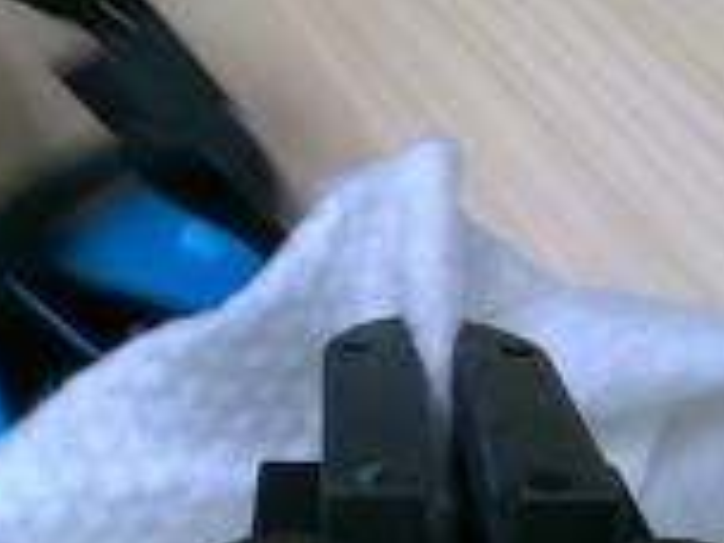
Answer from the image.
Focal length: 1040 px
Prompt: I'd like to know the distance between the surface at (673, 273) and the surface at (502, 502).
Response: Approx. 4.3 inches

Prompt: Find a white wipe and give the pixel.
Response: (197, 473)

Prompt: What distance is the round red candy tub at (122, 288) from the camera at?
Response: There isn't a round red candy tub in this view.

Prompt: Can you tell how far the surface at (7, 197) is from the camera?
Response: Approx. 5.6 inches

